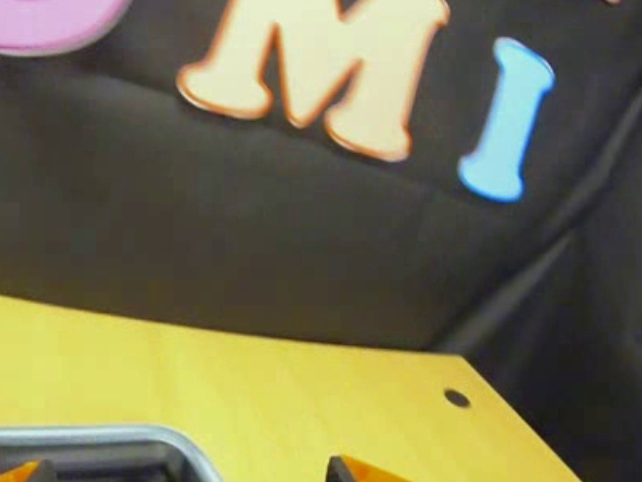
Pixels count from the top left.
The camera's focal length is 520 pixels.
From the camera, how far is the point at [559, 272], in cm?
99.3 cm

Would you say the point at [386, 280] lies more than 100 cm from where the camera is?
no

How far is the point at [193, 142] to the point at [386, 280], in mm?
407 mm

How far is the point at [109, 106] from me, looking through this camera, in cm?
51.9 cm

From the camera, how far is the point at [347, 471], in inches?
5.2 in

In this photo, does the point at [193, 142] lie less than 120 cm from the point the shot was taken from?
yes

